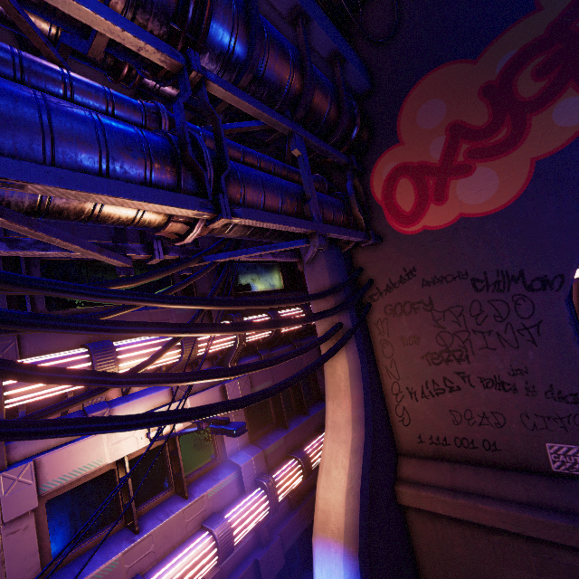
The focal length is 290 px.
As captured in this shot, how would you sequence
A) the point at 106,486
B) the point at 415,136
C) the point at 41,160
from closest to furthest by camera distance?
1. the point at 41,160
2. the point at 106,486
3. the point at 415,136

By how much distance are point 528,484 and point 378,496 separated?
11.1 ft

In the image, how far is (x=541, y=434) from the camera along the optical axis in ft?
21.5

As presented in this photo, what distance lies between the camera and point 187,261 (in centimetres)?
530

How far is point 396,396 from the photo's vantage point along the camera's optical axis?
8.59 meters

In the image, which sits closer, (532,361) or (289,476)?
(532,361)

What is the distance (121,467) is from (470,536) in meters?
8.55

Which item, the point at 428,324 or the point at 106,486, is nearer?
the point at 106,486

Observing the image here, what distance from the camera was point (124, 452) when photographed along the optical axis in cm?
608

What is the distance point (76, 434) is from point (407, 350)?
304 inches

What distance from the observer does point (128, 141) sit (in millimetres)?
3449

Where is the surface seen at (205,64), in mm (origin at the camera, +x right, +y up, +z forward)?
(-1330, 3573, 4602)

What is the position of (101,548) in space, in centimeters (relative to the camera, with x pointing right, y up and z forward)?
(-374, -516, 576)

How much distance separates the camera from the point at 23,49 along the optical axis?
193 inches

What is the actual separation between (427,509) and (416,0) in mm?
13315

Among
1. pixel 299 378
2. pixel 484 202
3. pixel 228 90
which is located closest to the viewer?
pixel 228 90

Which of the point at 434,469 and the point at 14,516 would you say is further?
the point at 434,469

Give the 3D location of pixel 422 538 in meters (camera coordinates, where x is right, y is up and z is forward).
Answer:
(3.65, -6.86, 7.96)

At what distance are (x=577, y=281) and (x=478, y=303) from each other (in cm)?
1760

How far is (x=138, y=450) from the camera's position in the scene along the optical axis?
6.76 metres

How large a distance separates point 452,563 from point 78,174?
11.3 metres

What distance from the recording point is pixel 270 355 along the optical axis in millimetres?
10164

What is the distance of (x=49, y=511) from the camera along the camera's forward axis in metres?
5.55
